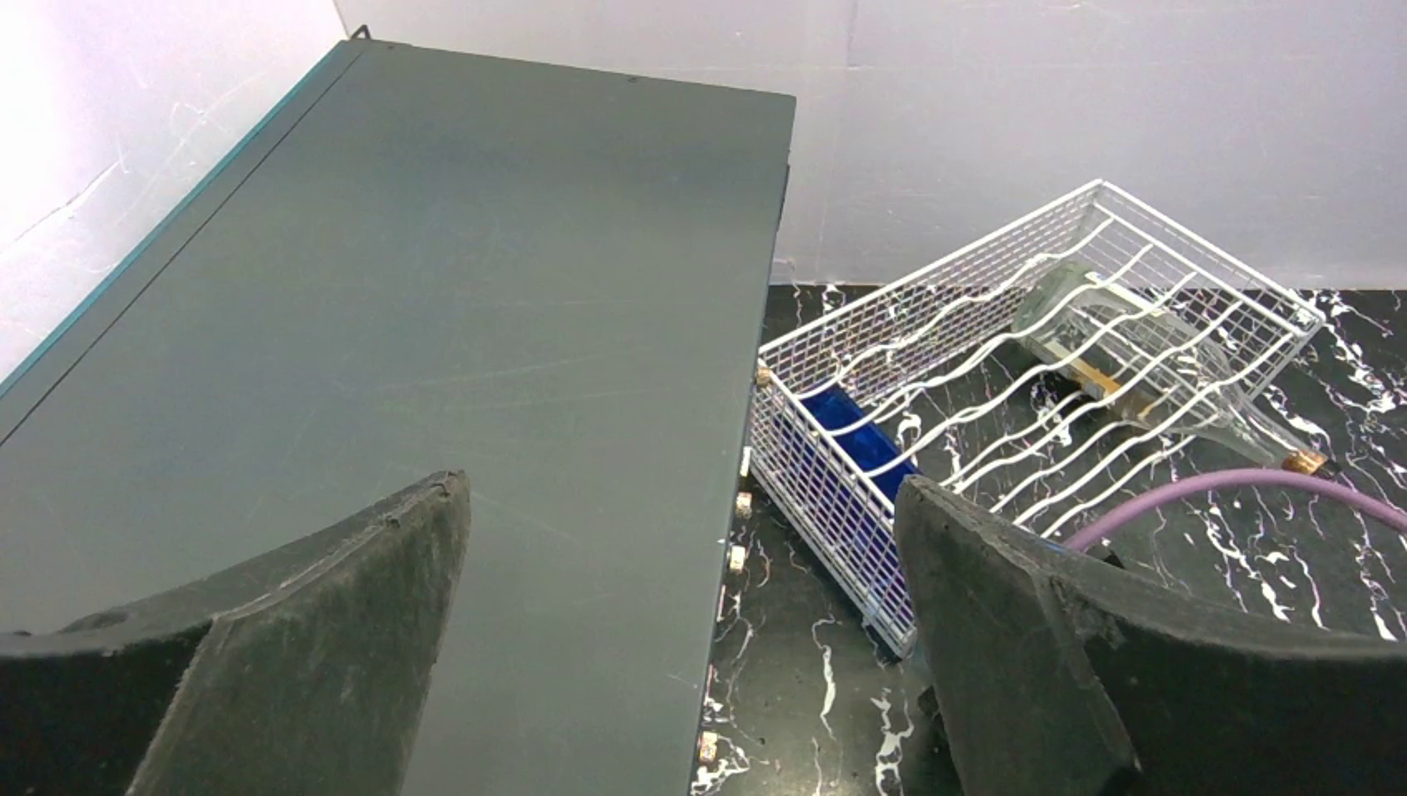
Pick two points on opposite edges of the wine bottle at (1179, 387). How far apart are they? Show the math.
Actual span ~ 9.1 cm
Endpoints: (1150, 428), (1212, 342)
Span in pixels = sqrt((1212 - 1150)**2 + (428 - 342)**2) = 106 px
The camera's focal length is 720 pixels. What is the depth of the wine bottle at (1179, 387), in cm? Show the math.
Depth = focal length * actual span / span in pixels = 720 * 9.1 / 106 = 61.8 cm
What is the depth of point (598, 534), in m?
0.25
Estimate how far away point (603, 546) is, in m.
0.25
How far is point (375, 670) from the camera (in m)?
0.11
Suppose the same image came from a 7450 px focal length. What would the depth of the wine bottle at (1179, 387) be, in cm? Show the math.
Depth = focal length * actual span / span in pixels = 7450 * 9.1 / 106 = 639.6 cm
